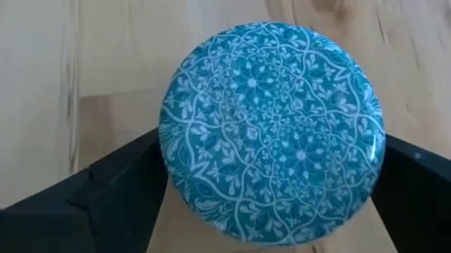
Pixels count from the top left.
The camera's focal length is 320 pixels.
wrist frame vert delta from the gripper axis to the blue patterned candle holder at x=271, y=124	Up: 0.8 in
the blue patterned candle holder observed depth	3.0 in
